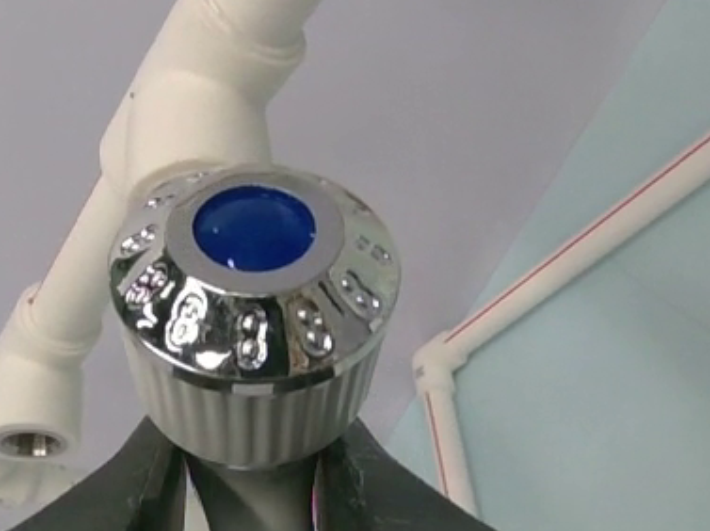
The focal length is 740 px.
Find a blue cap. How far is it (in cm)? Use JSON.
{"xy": [255, 226], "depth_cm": 10.1}
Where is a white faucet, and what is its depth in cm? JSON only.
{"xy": [255, 481], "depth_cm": 11.1}
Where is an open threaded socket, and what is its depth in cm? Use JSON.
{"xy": [32, 439], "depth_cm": 30.3}
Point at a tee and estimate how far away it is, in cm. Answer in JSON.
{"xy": [202, 85], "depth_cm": 16.9}
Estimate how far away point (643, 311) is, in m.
0.487
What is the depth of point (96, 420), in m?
0.618
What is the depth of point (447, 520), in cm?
8.1
